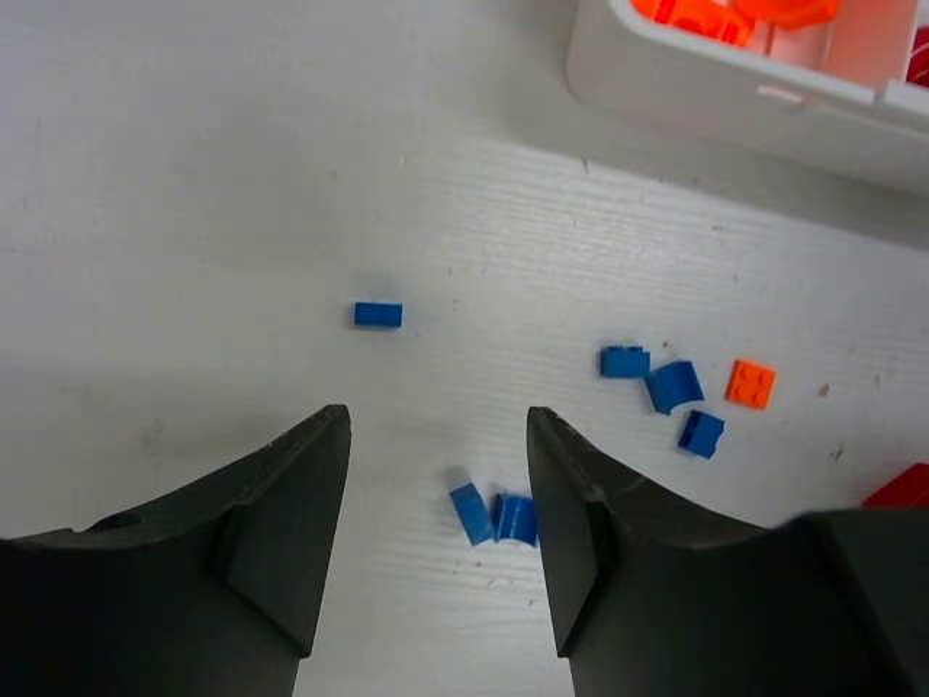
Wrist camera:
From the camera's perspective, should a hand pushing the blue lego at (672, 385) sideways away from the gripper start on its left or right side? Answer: left
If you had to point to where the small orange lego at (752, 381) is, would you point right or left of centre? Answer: right
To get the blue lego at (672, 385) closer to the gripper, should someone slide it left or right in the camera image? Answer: left
